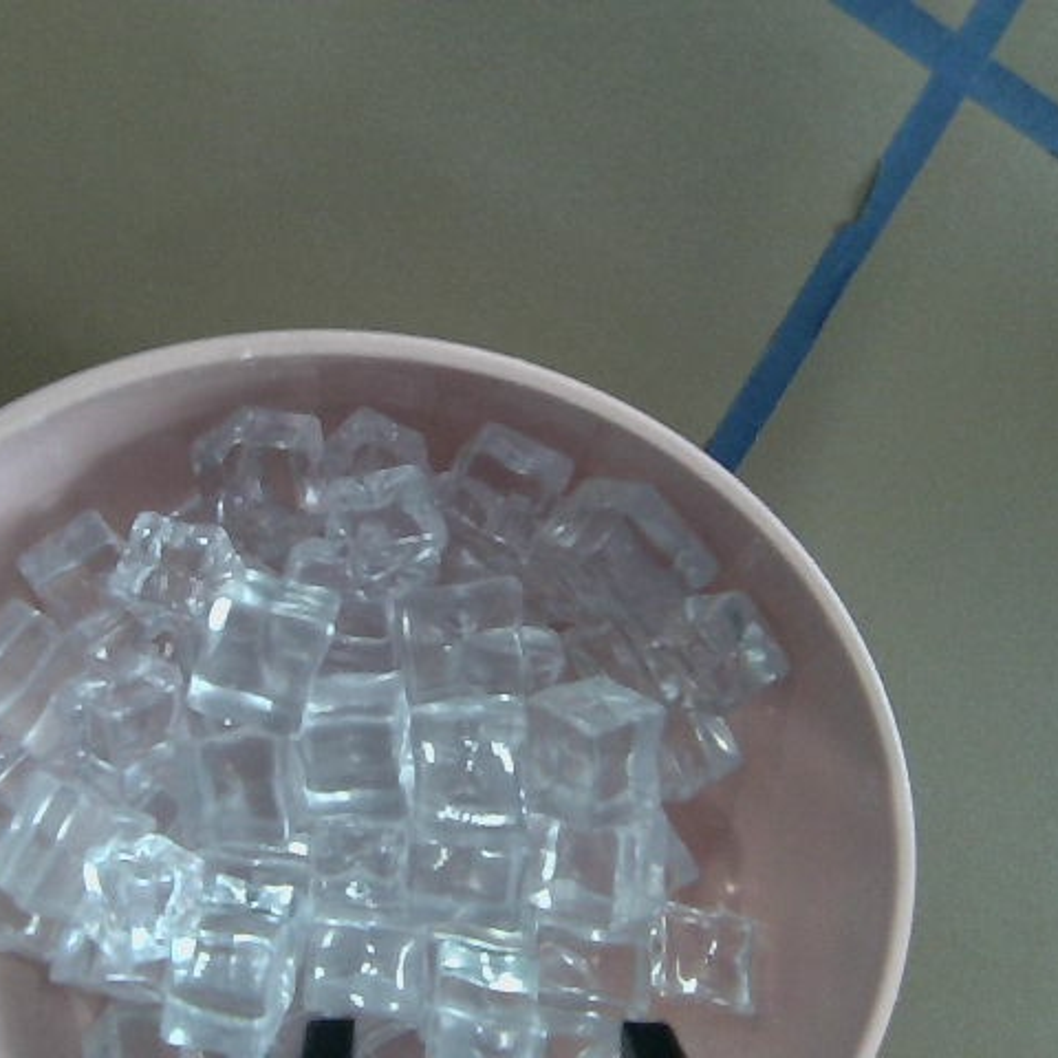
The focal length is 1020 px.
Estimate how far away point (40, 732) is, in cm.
21.4
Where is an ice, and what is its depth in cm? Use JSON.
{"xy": [591, 761], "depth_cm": 20.4}
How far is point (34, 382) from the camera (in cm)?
24.4
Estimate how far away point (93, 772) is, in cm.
21.2
